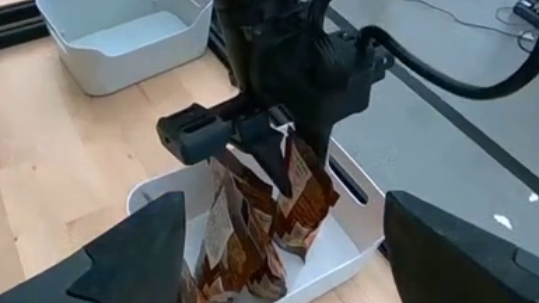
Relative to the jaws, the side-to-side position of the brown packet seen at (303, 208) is 3.9 cm to the right.
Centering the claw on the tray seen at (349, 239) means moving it 9.4 cm to the right and 19.6 cm down.
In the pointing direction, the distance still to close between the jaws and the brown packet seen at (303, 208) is 22.7 cm.
